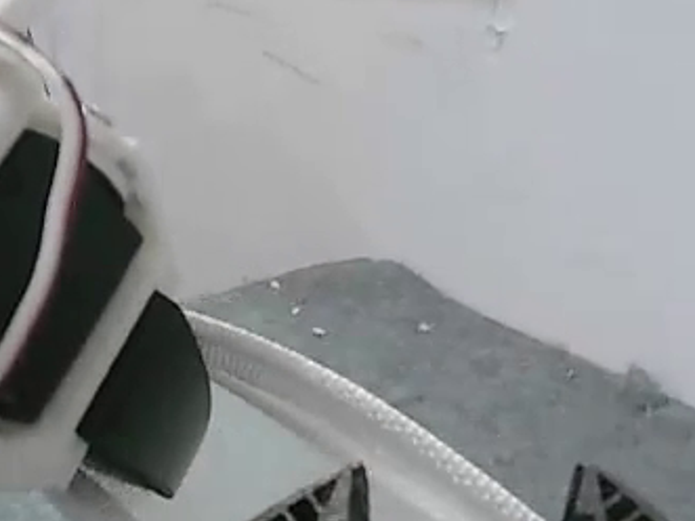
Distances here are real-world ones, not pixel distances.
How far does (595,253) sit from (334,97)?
0.897 ft

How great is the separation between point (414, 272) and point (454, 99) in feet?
0.430

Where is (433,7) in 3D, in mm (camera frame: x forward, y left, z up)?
(627, -57, 166)

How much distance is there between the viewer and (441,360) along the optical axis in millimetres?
556

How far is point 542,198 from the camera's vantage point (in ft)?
1.873

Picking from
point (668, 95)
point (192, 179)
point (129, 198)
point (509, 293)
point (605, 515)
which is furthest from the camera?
point (192, 179)

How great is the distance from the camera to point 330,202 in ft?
2.502

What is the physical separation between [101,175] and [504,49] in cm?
47.8

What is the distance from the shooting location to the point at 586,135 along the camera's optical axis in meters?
0.537

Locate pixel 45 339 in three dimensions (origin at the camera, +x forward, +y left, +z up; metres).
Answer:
(0.134, 0.041, -0.011)

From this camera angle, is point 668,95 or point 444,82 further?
point 444,82

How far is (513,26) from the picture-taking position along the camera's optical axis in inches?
22.48

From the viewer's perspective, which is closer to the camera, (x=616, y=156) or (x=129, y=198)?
(x=129, y=198)

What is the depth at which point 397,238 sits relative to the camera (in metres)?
0.698

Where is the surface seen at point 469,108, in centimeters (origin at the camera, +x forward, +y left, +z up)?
(61.4, -7.9, 9.9)

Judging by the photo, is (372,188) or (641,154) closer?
(641,154)

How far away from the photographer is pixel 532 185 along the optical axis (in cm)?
57.8

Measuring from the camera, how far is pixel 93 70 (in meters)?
1.106

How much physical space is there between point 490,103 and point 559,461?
0.807 feet

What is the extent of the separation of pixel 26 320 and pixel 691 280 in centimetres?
42.6

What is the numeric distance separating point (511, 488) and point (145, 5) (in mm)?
708

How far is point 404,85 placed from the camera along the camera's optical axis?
2.178 ft

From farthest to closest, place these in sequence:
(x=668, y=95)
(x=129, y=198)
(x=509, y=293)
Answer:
1. (x=509, y=293)
2. (x=668, y=95)
3. (x=129, y=198)
